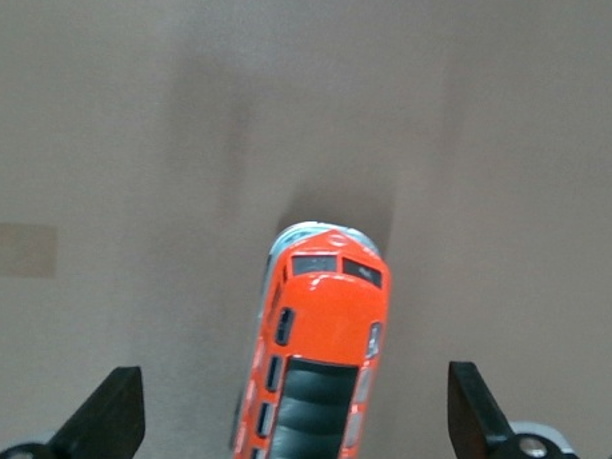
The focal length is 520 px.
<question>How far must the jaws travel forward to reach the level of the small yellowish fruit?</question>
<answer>The camera can't see the small yellowish fruit from here.</answer>
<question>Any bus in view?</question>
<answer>yep</answer>
